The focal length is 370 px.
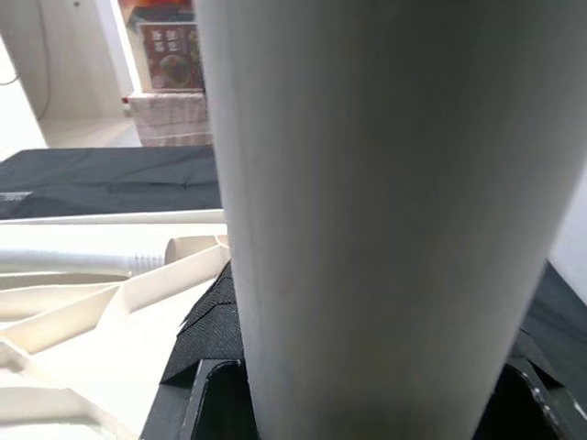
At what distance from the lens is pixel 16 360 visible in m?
0.260

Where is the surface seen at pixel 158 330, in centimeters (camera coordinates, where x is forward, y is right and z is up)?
(29.4, -10.7, -9.2)

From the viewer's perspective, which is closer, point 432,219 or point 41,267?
point 432,219

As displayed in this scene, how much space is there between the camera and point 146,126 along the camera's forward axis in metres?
1.176

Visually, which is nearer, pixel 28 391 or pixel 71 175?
pixel 28 391

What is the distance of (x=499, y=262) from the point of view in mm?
46

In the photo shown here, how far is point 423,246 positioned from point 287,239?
0.054ft

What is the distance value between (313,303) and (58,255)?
0.343 meters

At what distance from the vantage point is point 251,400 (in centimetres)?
6.1

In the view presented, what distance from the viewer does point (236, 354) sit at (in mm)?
60

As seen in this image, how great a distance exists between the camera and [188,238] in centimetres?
35.9

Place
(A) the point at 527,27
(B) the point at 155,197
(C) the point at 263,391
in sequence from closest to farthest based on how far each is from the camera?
(A) the point at 527,27
(C) the point at 263,391
(B) the point at 155,197

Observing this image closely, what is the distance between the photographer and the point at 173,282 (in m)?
0.327

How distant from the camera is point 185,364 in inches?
2.39

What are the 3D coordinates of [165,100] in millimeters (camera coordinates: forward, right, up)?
(1131, -389, 350)

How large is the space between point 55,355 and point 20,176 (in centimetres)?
43.5

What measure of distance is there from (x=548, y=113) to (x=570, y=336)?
1.076ft
